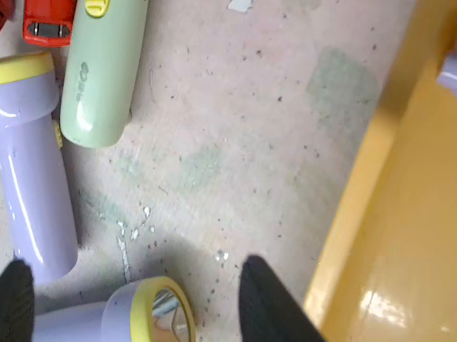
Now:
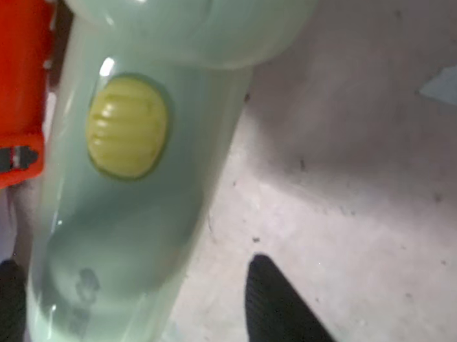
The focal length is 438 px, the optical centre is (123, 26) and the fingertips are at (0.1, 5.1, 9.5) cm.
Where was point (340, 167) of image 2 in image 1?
[203, 49]
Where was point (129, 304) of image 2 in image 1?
[101, 76]
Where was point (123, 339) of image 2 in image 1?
[97, 96]
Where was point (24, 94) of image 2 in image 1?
[66, 3]
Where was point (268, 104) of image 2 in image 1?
[171, 21]
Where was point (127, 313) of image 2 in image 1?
[100, 81]
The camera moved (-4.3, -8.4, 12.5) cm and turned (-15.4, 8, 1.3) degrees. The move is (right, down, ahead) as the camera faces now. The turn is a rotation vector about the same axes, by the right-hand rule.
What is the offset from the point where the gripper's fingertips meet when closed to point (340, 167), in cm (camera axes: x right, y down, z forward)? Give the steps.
Match in image 1: (203, 49)
Lens distortion: small
Without the rotation = (203, 49) rotated by (15.4, -8, -1.3) degrees = (141, -71)
Parallax in y = -71 - 167 = -238 px
Pixels from centre = -71 - 26 = -97 px
Depth = (focal length * move down - pixels from centre * move ahead) / parallax = (438 * (-8.4) - (-97) * 12.5) / (-238) = (-3679.2 - (-1212.5)) / (-238) = -2466.7 / (-238) = 10.4 cm
Right of the camera ~ 5.1 cm
Down from the camera ~ 3.1 cm
Offset = (right, down, depth) - fingertips = (5.1, 3.1, 10.4) - (0.1, 5.1, 9.5) = (5.0, -2.0, 0.9) cm
Would closing now pinch that exact spot? no
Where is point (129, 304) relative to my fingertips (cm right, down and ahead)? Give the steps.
Match in image 1: (101, 76)
Lens distortion: small
Without the rotation = (101, 76) rotated by (15.4, -8, -1.3) degrees = (38, -42)
Parallax in y = -42 - 304 = -346 px
Pixels from centre = -42 - 26 = -68 px
Depth = (focal length * move down - pixels from centre * move ahead) / parallax = (438 * (-8.4) - (-68) * 12.5) / (-346) = (-3679.2 - (-850)) / (-346) = -2829.2 / (-346) = 8.2 cm
Right of the camera ~ 0.1 cm
Down from the camera ~ 4.9 cm
Offset = (right, down, depth) - fingertips = (0.1, 4.9, 8.2) - (0.1, 5.1, 9.5) = (0.0, -0.2, -1.3) cm
Would closing now pinch that exact spot? yes
